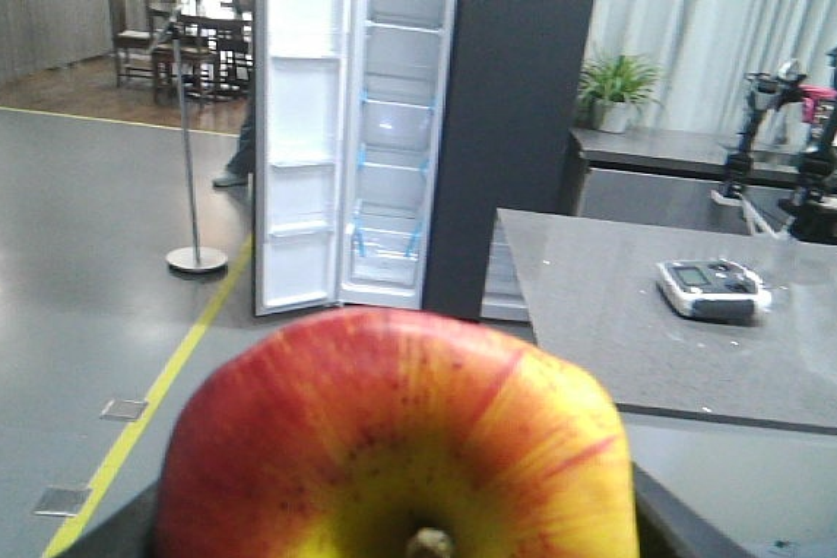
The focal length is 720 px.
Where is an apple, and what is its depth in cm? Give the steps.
Pixel: (396, 511)
Opposite edges: (158, 503), (633, 503)
Size in pixels = 633 − 158 = 475 px
Physical size ≈ 6.0 cm
Distance from the camera = focal length × physical size / size in pixels = 720 × 6.0 / 475 = 9.1 cm
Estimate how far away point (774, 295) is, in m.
1.308
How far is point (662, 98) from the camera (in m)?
3.353
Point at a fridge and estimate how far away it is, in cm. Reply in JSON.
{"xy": [351, 72], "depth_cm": 273.7}
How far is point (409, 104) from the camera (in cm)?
330.9
